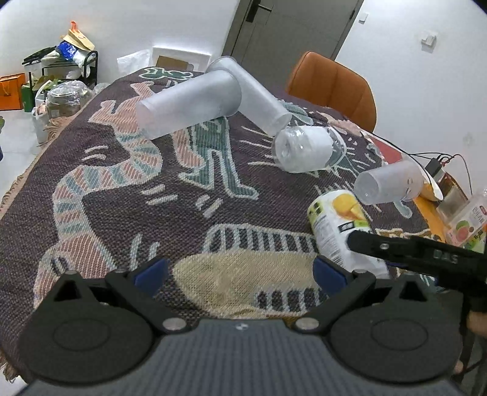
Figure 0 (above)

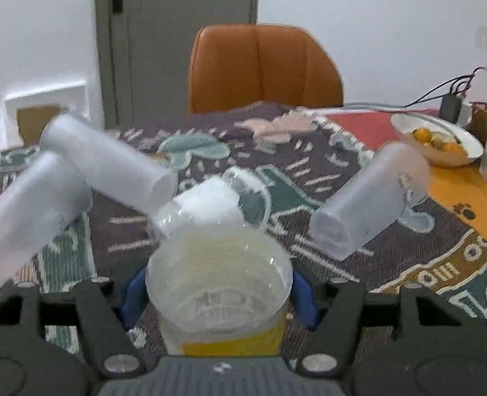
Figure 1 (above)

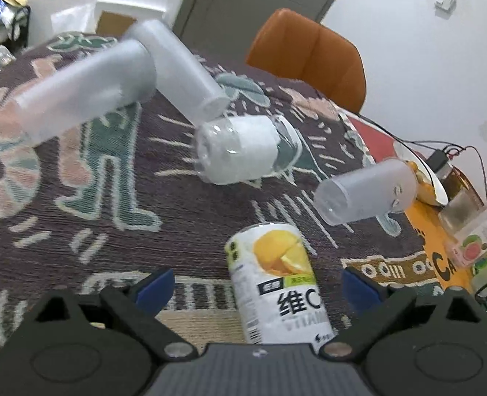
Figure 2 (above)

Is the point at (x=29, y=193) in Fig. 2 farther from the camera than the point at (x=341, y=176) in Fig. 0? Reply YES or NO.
NO.
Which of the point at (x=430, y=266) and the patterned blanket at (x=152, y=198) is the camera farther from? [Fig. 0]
The patterned blanket at (x=152, y=198).
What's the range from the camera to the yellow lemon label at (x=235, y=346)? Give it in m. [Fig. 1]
0.110 m.
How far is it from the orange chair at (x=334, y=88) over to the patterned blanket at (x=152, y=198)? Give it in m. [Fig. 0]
0.899 m.
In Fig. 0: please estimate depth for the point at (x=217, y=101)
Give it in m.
0.298 m.
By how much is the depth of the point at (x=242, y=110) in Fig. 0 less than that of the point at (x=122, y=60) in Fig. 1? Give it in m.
1.119 m.
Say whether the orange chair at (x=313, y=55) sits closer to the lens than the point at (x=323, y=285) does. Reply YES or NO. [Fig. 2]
NO.
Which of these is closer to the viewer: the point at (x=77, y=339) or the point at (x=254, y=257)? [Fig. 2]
The point at (x=77, y=339).
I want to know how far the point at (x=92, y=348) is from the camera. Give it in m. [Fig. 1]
0.063 m.
